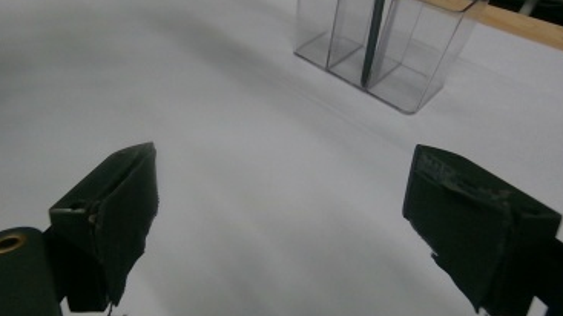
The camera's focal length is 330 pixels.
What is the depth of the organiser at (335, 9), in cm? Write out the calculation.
Real span ≈ 13.3 cm
Edges: (296, 39), (467, 39)
Apparent span = 467 - 296 = 171 px
Distance = focal length * real span / apparent span = 330 * 13.3 / 171 = 25.7 cm
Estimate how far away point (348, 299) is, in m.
0.174
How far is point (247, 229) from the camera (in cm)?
20.3
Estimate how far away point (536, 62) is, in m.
0.304
